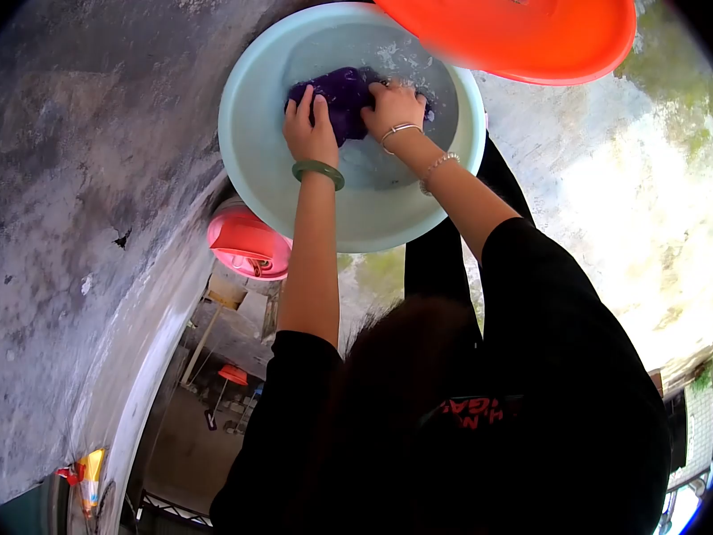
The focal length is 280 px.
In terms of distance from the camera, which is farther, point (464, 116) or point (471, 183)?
point (464, 116)

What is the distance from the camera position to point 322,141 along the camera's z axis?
1.014 ft

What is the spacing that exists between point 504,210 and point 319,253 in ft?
0.704

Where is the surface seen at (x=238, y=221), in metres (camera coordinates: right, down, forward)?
(-0.292, -0.116, 0.634)

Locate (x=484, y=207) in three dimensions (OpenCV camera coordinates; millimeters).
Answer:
(135, -64, 264)

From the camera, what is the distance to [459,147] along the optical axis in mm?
365

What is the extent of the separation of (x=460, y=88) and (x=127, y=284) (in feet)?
2.046

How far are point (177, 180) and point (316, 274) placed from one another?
312 mm

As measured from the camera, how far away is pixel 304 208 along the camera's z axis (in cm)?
32.4

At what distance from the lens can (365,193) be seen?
1.554 ft

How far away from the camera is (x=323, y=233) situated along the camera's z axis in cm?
32.6

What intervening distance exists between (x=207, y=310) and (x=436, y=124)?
2319 millimetres

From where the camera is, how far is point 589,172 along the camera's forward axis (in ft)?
2.321

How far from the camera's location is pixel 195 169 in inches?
17.17

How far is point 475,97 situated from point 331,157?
8.61 inches

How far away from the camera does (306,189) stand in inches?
12.76

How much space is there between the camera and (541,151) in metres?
0.736

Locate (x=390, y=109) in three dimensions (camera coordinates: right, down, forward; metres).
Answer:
(0.046, -0.208, 0.318)

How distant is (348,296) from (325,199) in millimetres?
1304
